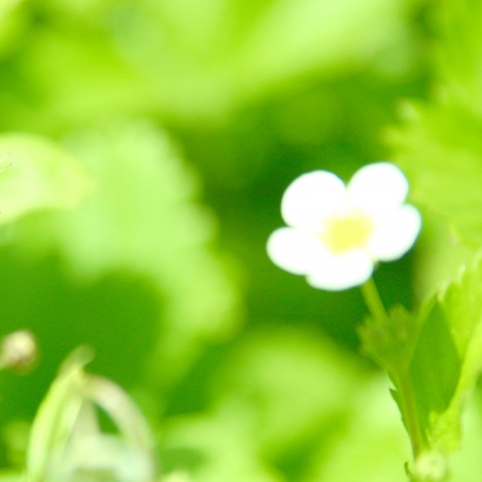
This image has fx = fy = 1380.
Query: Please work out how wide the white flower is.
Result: 1.6 centimeters
